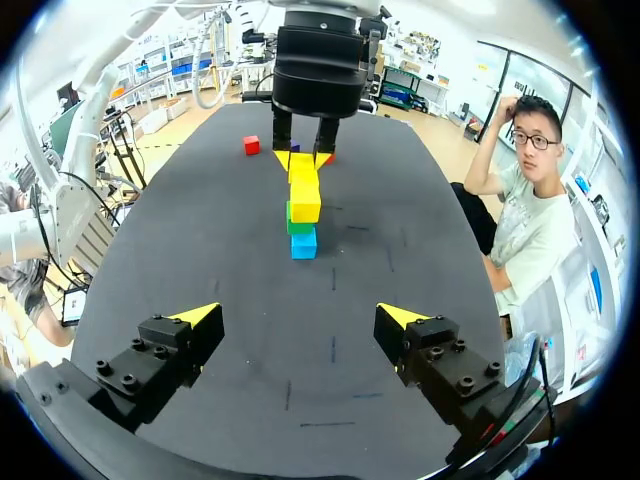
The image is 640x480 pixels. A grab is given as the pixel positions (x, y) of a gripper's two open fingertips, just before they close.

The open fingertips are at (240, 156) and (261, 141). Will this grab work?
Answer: Yes

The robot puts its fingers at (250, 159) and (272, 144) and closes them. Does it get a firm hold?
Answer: No

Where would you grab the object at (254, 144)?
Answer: [[240, 150], [263, 146]]

